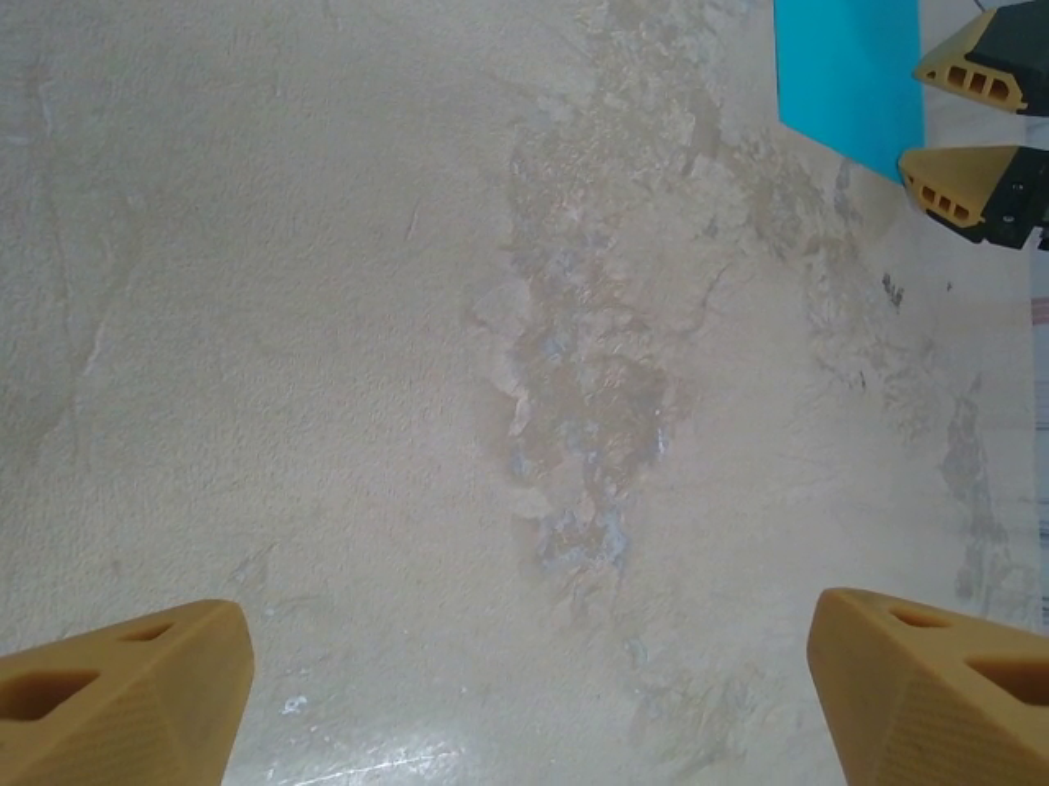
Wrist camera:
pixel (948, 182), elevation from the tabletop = 0.027 meters
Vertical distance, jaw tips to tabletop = 0.084 meters
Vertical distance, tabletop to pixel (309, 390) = 0.000 meters
